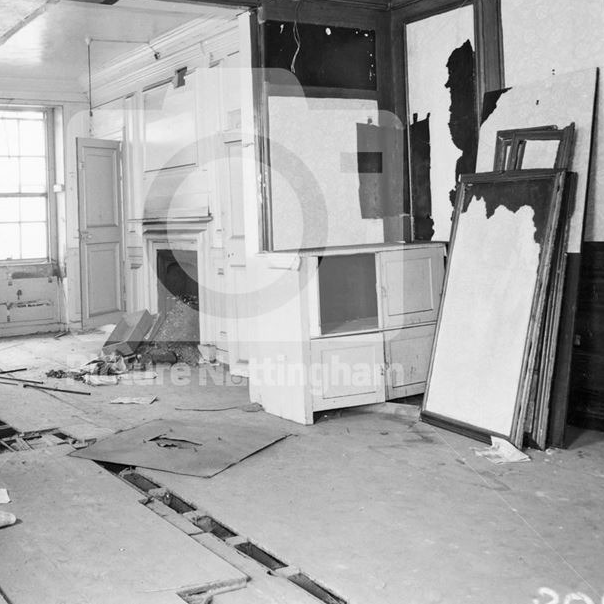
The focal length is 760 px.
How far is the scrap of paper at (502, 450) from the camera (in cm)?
406.2
